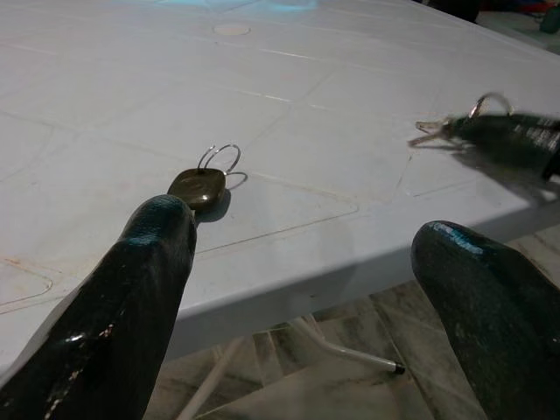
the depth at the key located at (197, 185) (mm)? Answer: About 205 millimetres from the camera.
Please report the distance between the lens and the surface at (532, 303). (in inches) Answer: I'd say 2.4 inches.
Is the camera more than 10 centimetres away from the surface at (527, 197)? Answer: Yes
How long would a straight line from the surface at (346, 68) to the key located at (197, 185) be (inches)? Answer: I get 10.0 inches.
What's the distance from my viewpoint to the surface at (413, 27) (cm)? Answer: The depth is 51.8 centimetres.
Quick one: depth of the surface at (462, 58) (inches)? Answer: Around 16.9 inches.
